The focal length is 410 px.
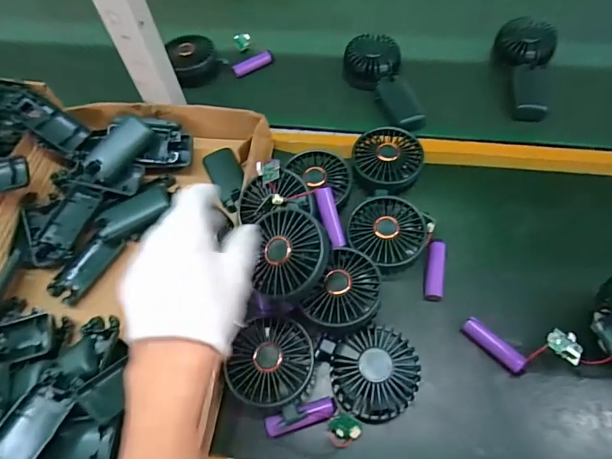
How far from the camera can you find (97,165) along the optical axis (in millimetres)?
517

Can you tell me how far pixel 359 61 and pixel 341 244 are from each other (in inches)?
12.77

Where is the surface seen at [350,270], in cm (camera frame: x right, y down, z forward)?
(4.6, 4.2, 42.3)

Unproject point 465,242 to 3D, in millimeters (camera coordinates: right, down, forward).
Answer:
(194, 16, 496)

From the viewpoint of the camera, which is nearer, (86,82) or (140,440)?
(140,440)

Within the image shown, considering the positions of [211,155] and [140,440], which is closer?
[140,440]

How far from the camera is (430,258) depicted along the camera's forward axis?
1.529 ft

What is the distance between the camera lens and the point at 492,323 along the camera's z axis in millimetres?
442

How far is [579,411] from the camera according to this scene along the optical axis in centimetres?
39.1

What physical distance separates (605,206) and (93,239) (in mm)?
624

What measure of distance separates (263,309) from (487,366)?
242 mm

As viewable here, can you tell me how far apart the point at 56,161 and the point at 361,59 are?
45.4 centimetres

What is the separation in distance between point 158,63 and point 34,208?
0.23 metres

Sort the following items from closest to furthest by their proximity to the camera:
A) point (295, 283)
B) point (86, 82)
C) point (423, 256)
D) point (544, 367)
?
1. point (295, 283)
2. point (544, 367)
3. point (423, 256)
4. point (86, 82)

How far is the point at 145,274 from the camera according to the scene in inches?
11.08

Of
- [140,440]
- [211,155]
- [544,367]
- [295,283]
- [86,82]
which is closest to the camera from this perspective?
[140,440]

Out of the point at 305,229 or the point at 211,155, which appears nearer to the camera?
the point at 305,229

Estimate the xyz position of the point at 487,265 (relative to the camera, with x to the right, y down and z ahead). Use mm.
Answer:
(212, 42, 478)

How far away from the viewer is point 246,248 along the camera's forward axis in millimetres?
309

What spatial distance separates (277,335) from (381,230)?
159 mm

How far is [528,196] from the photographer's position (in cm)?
49.5

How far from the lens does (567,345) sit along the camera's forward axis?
0.37 m

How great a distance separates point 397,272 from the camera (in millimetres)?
472
